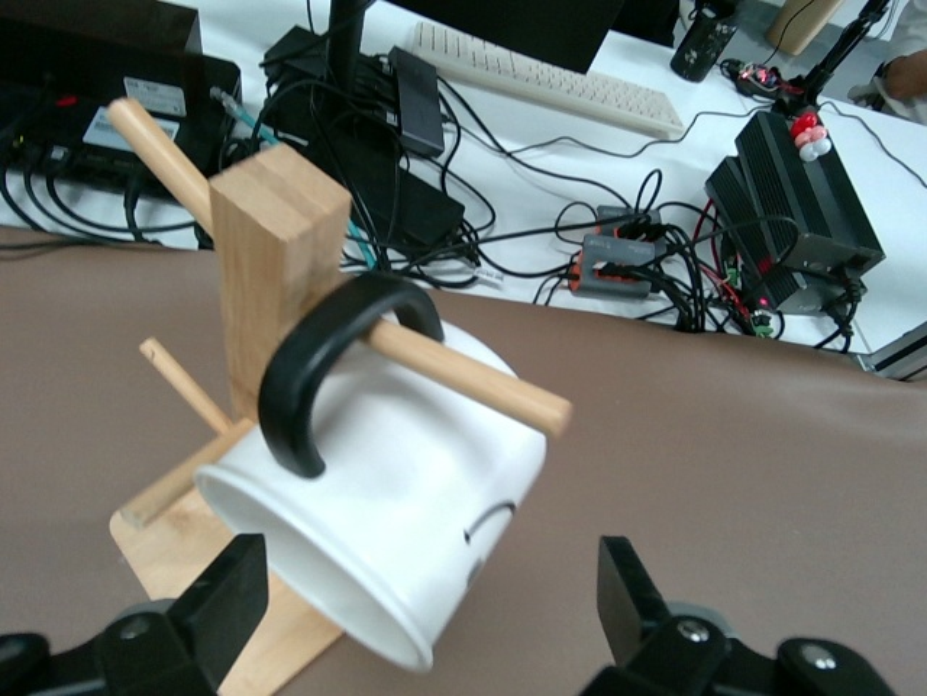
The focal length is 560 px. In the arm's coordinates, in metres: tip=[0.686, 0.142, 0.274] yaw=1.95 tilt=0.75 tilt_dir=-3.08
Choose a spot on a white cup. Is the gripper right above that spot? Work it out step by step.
White cup: at (381, 540)
Going straight down, the gripper lands at: (432, 566)
Error right in the image ~ -0.017 m
Error up in the image ~ 0.003 m
Image right, in the arm's axes = (cos(yaw), sin(yaw)) = (cos(1.95), sin(1.95)) = (-0.370, 0.929)
Image up, in the arm's axes = (-sin(yaw), cos(yaw)) = (-0.929, -0.370)
Move = error right * image right + error up * image up = -0.017 * (-0.370, 0.929) + 0.003 * (-0.929, -0.370) = (0.004, -0.017) m
Target = tip + move = (0.686, 0.142) + (0.004, -0.017) = (0.690, 0.125) m
Length of the move = sqrt(0.004**2 + (-0.017)**2) = 0.017 m
Lined up (within 0.02 m)? 0.017 < 0.02, so yes
